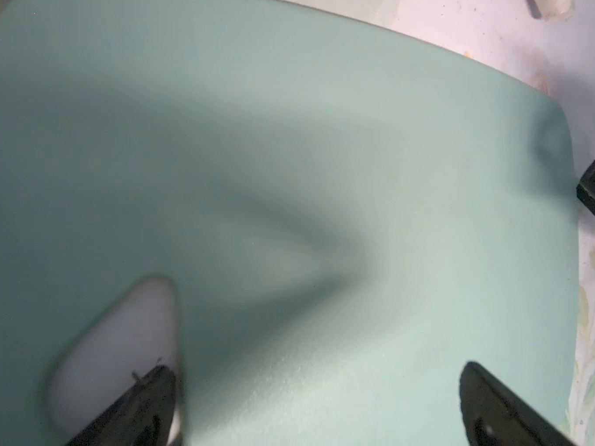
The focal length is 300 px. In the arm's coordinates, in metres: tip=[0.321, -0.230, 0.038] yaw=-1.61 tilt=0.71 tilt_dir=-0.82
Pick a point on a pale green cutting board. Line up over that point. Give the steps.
Pale green cutting board: at (251, 147)
Where the gripper would land: (287, 331)
Offset right in the image: about -0.016 m
Offset up in the image: about 0.066 m
Image right, in the arm's axes = (cos(yaw), sin(yaw)) = (cos(-1.61), sin(-1.61)) = (-0.039, -0.999)
Image up, in the arm's axes = (-sin(yaw), cos(yaw)) = (0.999, -0.039)
Move = offset right * image right + offset up * image up = -0.016 * (-0.039, -0.999) + 0.066 * (0.999, -0.039) = (0.067, 0.013) m
New position = tip + move = (0.321, -0.230) + (0.067, 0.013) = (0.388, -0.217) m
Distance to move = sqrt(0.067^2 + 0.013^2) = 0.068 m
Lined up before moving (within 0.02 m)? 0.068 >= 0.02, so no
